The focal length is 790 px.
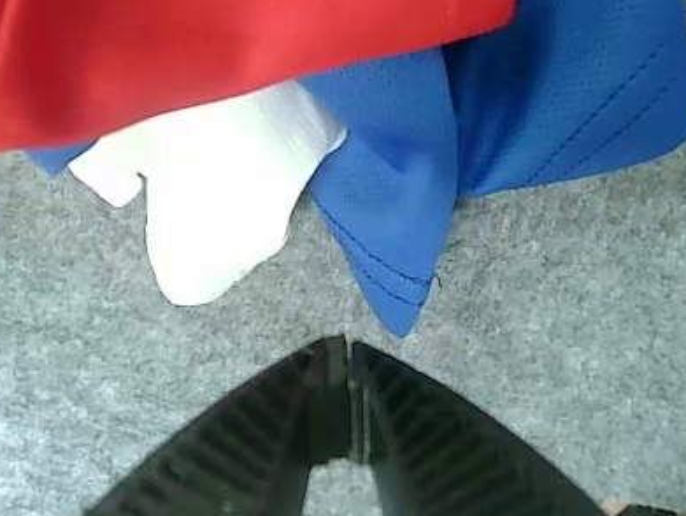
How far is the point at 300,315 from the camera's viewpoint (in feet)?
0.747

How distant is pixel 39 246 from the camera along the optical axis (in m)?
0.229

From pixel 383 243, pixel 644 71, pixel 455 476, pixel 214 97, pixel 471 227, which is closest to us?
pixel 455 476

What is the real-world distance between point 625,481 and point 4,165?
0.197 m

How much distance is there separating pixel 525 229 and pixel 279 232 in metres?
0.072

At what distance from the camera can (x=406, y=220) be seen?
0.566ft

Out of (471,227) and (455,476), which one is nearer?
(455,476)

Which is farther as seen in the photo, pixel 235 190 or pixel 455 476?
pixel 235 190

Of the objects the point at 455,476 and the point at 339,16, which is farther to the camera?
the point at 339,16

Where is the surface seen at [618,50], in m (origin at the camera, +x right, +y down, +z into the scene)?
(0.055, -0.042, 0.154)

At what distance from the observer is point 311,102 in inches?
6.64

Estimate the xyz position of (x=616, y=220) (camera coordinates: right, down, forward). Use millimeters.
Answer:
(73, -10, 207)

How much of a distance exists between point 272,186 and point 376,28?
47 mm

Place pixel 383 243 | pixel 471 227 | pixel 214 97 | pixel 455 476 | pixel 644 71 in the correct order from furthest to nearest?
pixel 471 227 > pixel 383 243 > pixel 644 71 > pixel 214 97 > pixel 455 476

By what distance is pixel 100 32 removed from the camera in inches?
4.38

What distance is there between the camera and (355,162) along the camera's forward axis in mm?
181

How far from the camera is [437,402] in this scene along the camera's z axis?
11.4 cm

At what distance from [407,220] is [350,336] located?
0.212 ft

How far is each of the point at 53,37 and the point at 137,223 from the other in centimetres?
12.2

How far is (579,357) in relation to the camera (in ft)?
0.726

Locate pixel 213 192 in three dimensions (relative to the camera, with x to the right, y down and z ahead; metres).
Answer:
(-0.028, -0.015, 0.175)

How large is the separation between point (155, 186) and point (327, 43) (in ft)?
0.230

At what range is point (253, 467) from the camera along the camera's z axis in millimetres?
98
